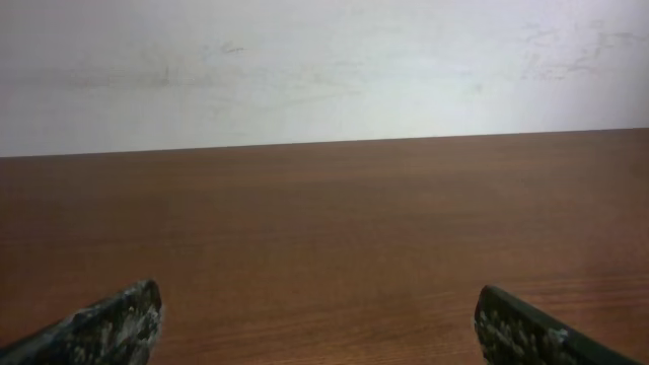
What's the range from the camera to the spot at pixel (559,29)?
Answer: 23.9 inches
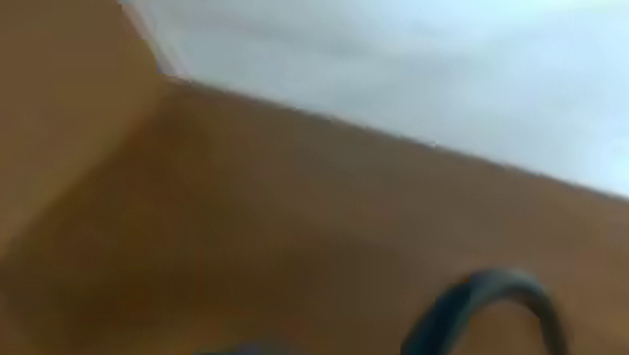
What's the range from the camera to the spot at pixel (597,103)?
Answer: 25.0 inches
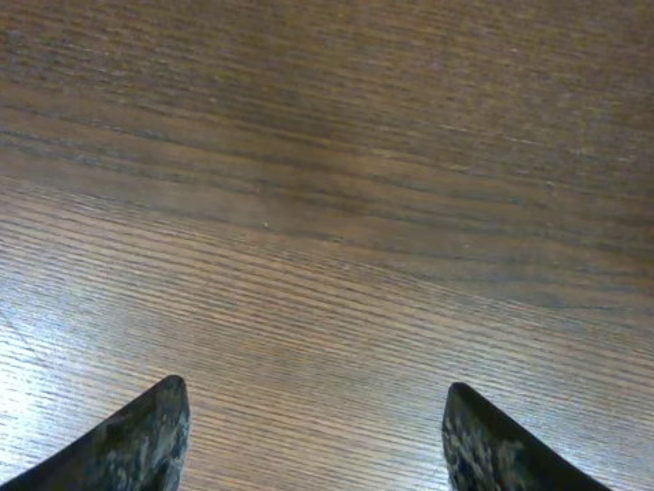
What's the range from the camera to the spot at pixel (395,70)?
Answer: 5.1 inches
